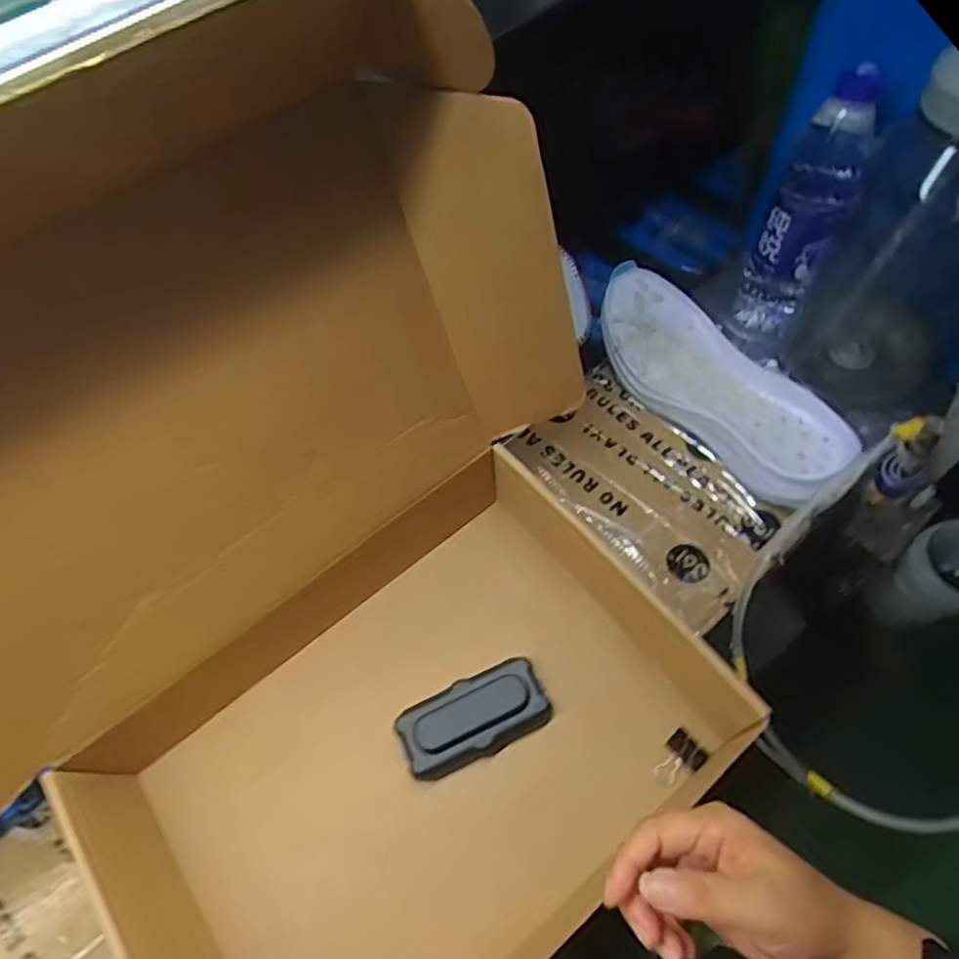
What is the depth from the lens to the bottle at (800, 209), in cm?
56.8
